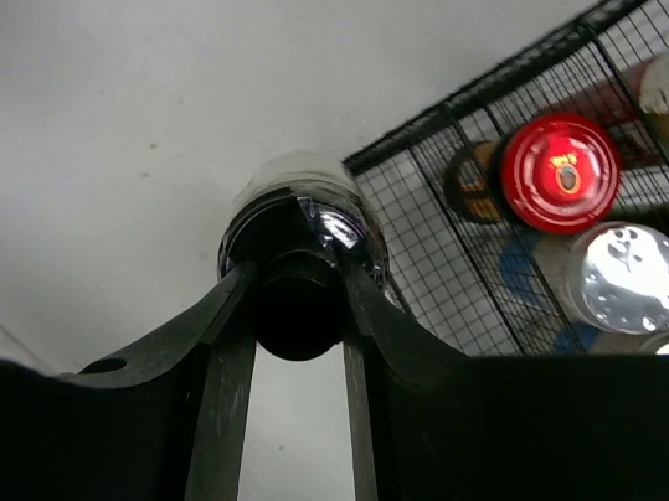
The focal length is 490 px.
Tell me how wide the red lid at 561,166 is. 6.4 centimetres
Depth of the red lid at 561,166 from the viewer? 26.4 centimetres
